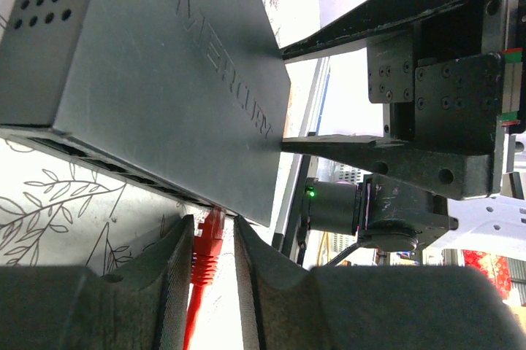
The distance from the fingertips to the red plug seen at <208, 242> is 15 millimeters.
